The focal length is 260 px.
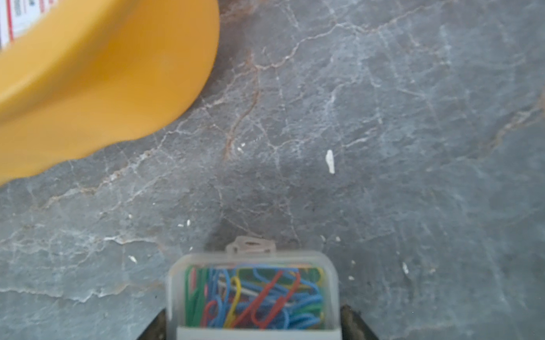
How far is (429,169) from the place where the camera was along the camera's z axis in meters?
0.10

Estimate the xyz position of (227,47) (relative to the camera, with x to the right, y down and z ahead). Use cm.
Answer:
(-2.0, -5.0, 11.5)

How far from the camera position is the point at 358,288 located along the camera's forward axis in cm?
10.0

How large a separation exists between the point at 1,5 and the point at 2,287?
0.11 metres

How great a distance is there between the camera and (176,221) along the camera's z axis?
0.11 m

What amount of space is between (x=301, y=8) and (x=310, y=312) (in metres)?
0.11

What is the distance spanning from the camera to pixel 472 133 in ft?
0.34

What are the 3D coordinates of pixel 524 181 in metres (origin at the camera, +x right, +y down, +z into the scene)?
(0.090, 0.004, 0.100)

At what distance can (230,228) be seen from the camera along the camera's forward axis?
10.6cm

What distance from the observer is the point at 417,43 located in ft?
0.36

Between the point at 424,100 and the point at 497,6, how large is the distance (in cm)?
4.4

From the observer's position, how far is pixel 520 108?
103 mm

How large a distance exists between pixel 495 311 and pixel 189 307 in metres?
0.10

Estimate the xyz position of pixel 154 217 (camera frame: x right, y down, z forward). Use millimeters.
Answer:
(-51, 19, 109)

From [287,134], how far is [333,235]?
42 millimetres

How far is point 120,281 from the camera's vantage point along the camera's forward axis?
0.352ft

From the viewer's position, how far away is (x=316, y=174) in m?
0.11

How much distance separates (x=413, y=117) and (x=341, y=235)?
51 millimetres
